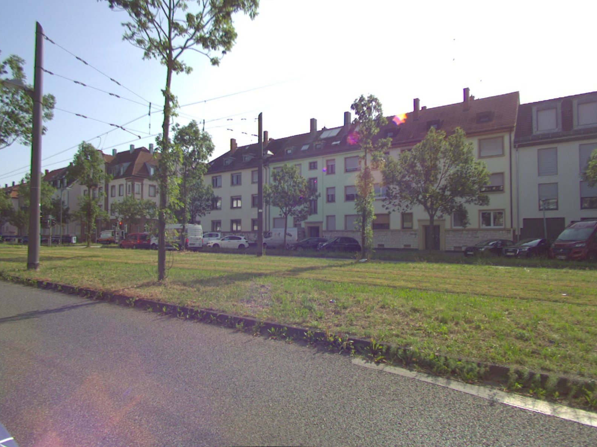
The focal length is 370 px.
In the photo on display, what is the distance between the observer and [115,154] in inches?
3025

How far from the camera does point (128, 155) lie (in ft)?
246

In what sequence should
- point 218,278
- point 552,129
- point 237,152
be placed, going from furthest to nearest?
point 237,152 > point 552,129 > point 218,278

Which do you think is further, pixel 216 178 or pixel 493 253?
pixel 216 178

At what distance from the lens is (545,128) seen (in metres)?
32.3

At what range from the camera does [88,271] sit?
12.7 metres

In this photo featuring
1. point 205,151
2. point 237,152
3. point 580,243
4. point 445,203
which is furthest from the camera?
point 237,152

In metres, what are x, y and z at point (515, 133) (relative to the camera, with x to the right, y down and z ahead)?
(18.74, -7.59, 33.87)

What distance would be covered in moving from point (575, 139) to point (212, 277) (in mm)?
31959

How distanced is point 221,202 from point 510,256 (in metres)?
37.3

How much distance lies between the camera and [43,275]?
11279mm

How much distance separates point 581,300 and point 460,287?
7.37 feet

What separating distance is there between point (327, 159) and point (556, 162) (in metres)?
20.8

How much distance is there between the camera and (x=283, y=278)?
11.0 metres

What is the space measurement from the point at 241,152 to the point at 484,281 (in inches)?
1940

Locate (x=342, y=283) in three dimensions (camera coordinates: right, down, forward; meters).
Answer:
(1.10, 1.47, 9.48)

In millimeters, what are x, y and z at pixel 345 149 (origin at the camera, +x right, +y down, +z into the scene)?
(5118, -7942, 41597)

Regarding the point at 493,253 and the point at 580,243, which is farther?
the point at 493,253

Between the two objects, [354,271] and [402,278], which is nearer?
[402,278]

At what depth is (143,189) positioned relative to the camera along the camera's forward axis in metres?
66.2

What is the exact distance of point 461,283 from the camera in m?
9.90

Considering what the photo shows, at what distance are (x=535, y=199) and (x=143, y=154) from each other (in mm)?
65197

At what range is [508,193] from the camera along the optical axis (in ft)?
109
